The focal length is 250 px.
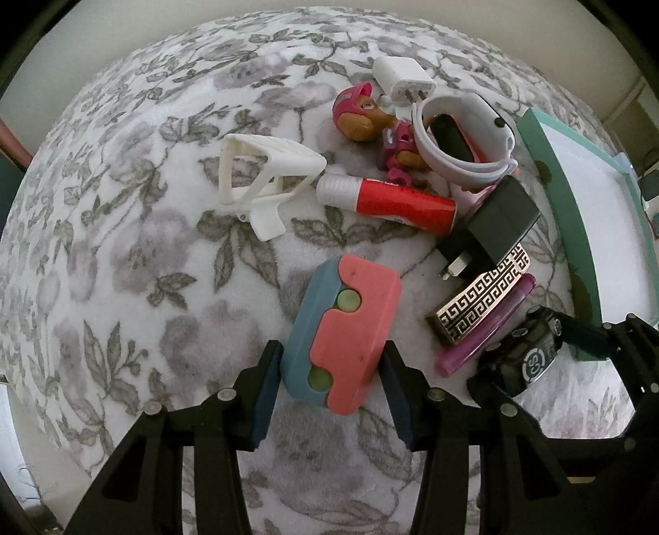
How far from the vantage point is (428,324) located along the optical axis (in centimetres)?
12.6

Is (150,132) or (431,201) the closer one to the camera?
(431,201)

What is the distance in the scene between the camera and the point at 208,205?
0.140 m

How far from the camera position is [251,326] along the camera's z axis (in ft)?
0.409

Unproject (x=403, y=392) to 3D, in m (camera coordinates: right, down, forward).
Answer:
(0.026, 0.038, 0.079)

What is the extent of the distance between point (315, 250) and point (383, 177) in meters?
0.064

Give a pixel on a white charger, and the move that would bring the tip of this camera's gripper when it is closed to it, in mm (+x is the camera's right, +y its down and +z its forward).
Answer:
(404,78), offset (57, -189, 8)

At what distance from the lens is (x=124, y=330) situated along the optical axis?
4.83 inches

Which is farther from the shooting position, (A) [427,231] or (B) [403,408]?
(A) [427,231]

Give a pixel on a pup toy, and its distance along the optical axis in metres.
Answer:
(379,123), 0.125 metres

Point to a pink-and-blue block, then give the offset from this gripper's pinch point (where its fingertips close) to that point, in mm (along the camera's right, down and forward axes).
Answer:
(344, 329), offset (7, -16, -26)

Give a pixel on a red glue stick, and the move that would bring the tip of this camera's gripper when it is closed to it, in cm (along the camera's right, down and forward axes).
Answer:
(387,202), offset (3.0, -7.5, -1.1)

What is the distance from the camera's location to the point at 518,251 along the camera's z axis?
0.393 feet

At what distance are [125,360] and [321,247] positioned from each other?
14.5cm

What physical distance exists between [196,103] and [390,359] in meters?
0.249

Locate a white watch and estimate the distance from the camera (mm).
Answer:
(465, 136), 113 mm

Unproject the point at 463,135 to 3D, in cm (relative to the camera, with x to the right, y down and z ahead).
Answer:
(7.7, -8.4, 11.2)

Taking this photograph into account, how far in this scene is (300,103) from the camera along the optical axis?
0.525 feet

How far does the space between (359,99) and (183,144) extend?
135 millimetres

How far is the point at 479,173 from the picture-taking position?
0.098 m

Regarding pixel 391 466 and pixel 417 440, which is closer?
pixel 417 440

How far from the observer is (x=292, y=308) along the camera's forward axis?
127 mm

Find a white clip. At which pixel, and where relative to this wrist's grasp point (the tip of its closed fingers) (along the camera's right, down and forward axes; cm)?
[263, 181], offset (-2.6, -7.6, -3.5)
